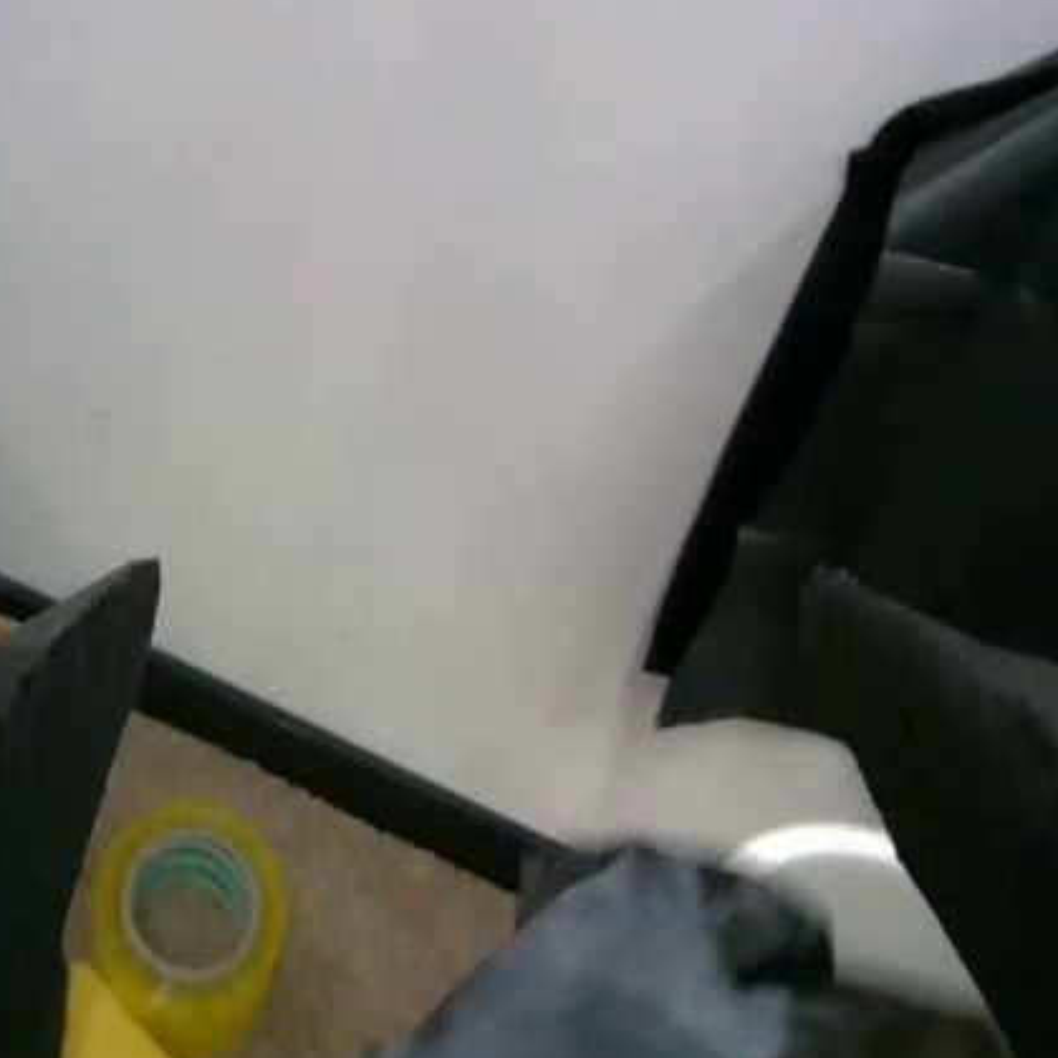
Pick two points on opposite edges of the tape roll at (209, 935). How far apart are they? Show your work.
True span ≈ 11.7 cm
Opposite edges: (94, 935), (284, 935)
Span in pixels = 284 - 94 = 190 px
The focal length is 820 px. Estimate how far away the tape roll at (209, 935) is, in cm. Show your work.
Depth = focal length × true span / span in pixels = 820 × 11.7 / 190 = 50.5 cm
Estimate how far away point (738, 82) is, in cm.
40.6
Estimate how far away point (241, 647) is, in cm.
61.5
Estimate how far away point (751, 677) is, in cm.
50.0
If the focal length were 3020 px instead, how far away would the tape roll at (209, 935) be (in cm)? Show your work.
Depth = focal length × true span / span in pixels = 3020 × 11.7 / 190 = 186.0 cm
